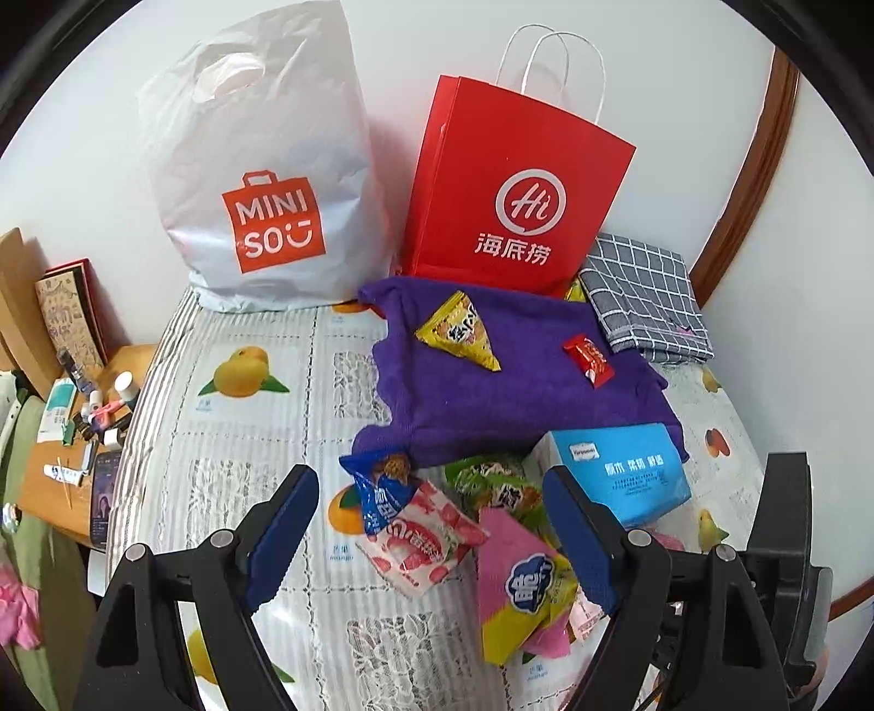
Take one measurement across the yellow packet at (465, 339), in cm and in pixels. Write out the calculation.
Actual span ≈ 8.9 cm
Edge pixels: (436, 311), (497, 371)
Span in pixels = √((497 − 436)² + (371 − 311)²) = 86 px
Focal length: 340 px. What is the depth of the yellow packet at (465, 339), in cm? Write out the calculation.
Depth = focal length × actual span / span in pixels = 340 × 8.9 / 86 = 35.2 cm
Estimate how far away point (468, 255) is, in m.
0.376
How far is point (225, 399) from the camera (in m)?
0.262
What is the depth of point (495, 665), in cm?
17.1
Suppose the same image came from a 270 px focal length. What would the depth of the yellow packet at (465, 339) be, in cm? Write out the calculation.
Depth = focal length × actual span / span in pixels = 270 × 8.9 / 86 = 27.9 cm
